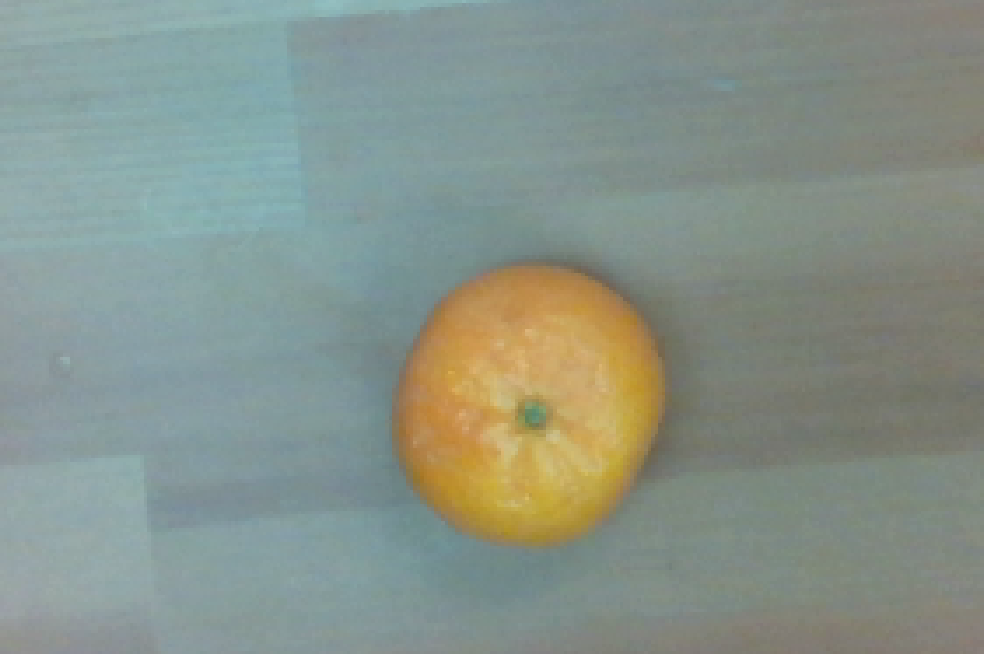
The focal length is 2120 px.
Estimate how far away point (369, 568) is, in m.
0.415
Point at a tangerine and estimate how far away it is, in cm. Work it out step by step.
Position in the image: (534, 368)
Edge pixels: (465, 530), (592, 277)
Apparent size = sqrt((592 - 465)^2 + (530 - 277)^2) = 283 px
Actual size: about 5.2 cm
Depth = focal length * actual size / apparent size = 2120 * 5.2 / 283 = 39.0 cm
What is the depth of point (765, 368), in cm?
41.3
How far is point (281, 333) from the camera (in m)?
0.416
